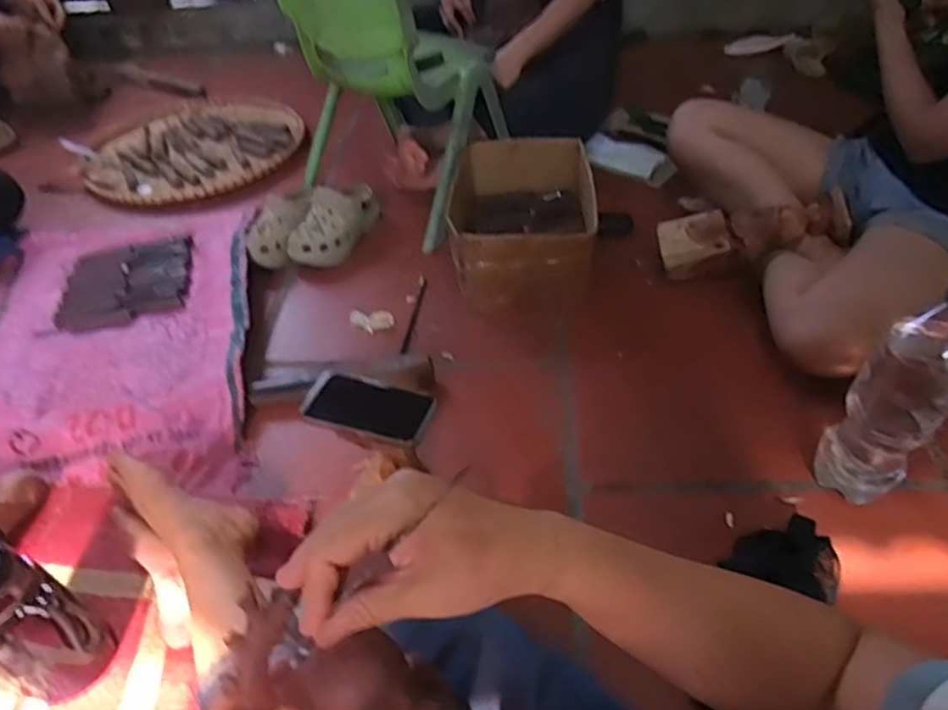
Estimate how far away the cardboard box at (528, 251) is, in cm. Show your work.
Endpoints: (511, 138), (511, 303)
Real span ≈ 29.9 cm
Span in the image = 303 - 138 = 165 px
Focal length ≈ 640 px
Distance = focal length · real span / span in the image = 640 · 29.9 / 165 = 116.0 cm
